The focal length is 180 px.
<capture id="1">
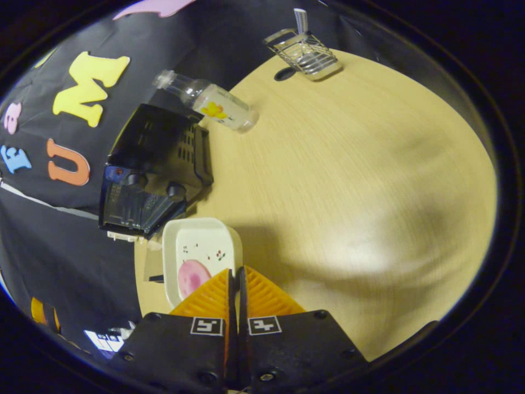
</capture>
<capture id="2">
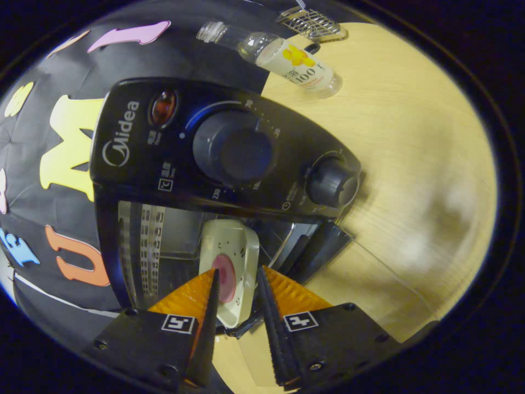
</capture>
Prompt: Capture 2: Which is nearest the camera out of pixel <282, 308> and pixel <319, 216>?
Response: In the comparison between pixel <282, 308> and pixel <319, 216>, the closer to the camera is pixel <282, 308>.

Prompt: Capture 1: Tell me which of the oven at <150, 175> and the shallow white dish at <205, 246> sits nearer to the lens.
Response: For the oven at <150, 175> versus the shallow white dish at <205, 246>, closer to the camera is the shallow white dish.

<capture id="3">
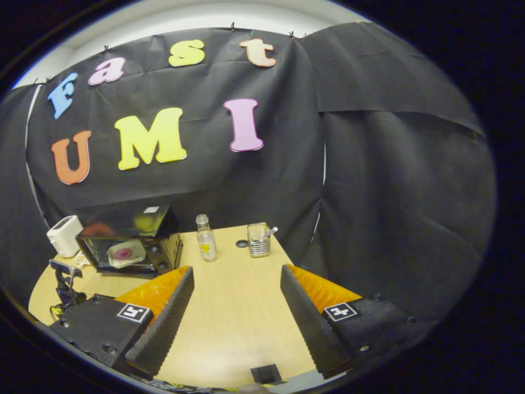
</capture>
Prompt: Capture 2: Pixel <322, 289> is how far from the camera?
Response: From the lens, pixel <322, 289> is about 17.0 cm away.

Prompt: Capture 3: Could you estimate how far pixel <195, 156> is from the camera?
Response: Relative to the camera, pixel <195, 156> sits at a depth of 79.0 cm.

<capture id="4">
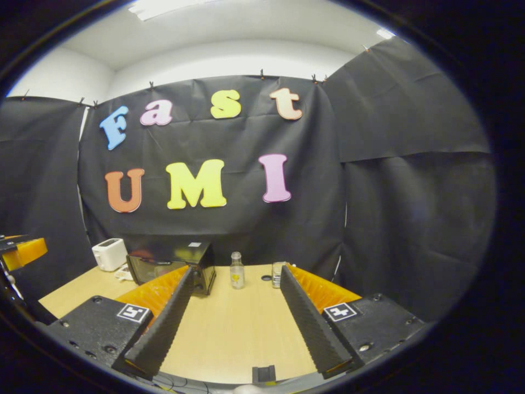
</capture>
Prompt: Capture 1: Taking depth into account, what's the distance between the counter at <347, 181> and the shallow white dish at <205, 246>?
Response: A straight line from the counter at <347, 181> to the shallow white dish at <205, 246> would be 18.1 cm long.

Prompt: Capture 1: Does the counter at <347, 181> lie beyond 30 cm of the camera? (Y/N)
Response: N.

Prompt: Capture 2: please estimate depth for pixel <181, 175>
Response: Measured from the camera, pixel <181, 175> is 7.4 cm away.

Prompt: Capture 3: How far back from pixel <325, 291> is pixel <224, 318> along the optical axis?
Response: Measured from the camera, pixel <224, 318> sits behind pixel <325, 291> by 24.3 cm.

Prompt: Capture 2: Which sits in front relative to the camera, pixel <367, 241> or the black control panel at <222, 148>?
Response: Weighing pixel <367, 241> against the black control panel at <222, 148> for camera distance, the nearer is the black control panel at <222, 148>.

